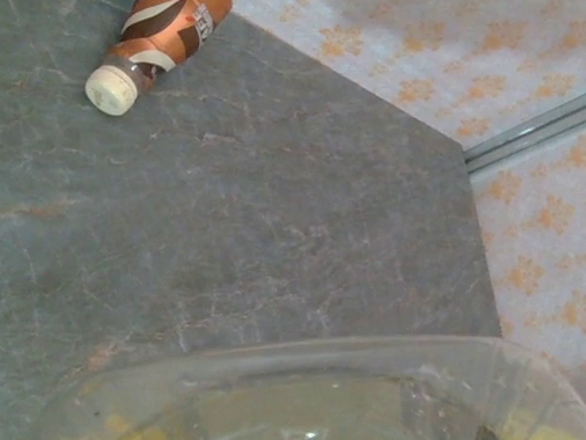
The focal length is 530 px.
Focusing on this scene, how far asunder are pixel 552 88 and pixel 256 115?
0.43m

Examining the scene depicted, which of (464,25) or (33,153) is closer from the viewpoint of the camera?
(33,153)

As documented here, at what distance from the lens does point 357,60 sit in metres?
0.63

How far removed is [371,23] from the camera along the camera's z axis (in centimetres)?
57.6

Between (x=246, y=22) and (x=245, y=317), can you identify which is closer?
(x=245, y=317)

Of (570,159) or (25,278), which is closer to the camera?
(25,278)

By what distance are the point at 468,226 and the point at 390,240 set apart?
0.670ft

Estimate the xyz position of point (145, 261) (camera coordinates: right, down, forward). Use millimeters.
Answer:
(-103, 30, 379)

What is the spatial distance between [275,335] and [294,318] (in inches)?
1.08

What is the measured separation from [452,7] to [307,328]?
1.204 feet

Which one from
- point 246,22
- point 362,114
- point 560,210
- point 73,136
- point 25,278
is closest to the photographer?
point 25,278

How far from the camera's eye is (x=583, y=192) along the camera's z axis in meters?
0.71

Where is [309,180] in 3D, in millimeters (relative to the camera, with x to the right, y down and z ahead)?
(17, -39, 535)

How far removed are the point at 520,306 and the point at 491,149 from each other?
0.24 metres

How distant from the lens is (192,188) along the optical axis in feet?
1.41

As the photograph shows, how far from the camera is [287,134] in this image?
1.756ft

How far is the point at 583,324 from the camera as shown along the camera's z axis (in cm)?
67.3

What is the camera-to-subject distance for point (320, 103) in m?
0.59

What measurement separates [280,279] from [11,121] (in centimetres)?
23.2

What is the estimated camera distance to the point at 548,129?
0.75m

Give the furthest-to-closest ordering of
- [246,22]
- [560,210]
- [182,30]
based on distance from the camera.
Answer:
[560,210]
[246,22]
[182,30]

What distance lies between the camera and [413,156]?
0.70 metres

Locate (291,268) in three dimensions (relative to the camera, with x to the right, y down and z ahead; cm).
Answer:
(-0.1, 4.4, 47.6)
